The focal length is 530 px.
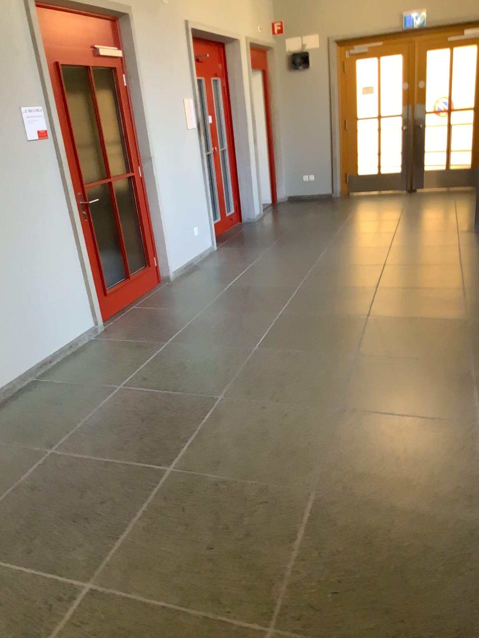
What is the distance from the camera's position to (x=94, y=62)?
4266 millimetres

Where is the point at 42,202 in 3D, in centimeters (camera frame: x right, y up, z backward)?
(-136, 76, -365)

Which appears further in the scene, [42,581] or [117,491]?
[117,491]

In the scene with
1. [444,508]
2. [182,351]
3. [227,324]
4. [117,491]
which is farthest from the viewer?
[227,324]

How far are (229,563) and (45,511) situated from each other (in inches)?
35.3

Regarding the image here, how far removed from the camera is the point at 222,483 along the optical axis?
236 centimetres

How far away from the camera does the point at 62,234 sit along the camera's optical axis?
388 centimetres

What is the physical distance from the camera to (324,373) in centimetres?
320

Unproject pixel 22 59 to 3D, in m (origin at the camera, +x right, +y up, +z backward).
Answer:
(-1.40, 1.64, -3.42)

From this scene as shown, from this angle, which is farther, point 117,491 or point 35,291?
point 35,291

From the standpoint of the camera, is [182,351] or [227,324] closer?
[182,351]

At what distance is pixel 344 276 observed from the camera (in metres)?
4.97

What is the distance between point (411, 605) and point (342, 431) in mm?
1006

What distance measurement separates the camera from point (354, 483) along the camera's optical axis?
2277 mm

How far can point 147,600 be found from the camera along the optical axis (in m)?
1.82

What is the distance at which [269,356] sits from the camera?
11.5 feet

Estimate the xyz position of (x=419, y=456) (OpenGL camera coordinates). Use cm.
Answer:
(83, -66, -241)

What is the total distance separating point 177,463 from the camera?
2.54 metres

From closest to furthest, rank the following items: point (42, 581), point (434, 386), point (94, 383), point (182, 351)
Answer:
point (42, 581), point (434, 386), point (94, 383), point (182, 351)

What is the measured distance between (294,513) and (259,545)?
216 mm

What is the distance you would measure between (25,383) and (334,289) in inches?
104

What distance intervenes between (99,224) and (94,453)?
2.31m

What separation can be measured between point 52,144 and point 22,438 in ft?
6.77
